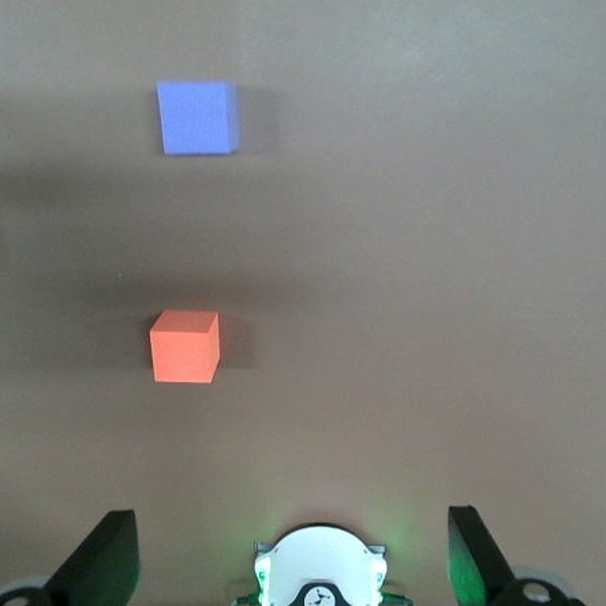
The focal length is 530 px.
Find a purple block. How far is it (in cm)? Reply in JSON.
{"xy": [195, 118], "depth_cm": 46.8}
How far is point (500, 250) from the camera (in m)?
0.572
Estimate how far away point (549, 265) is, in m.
0.578
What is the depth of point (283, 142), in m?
0.530
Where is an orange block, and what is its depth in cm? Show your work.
Pixel: (186, 345)
Endpoints: (185, 310), (185, 382)
Size in pixels = 382 - 310 = 72 px
Physical size ~ 8.2 cm
Depth = focal length * physical size / size in pixels = 530 * 8.2 / 72 = 60.4 cm
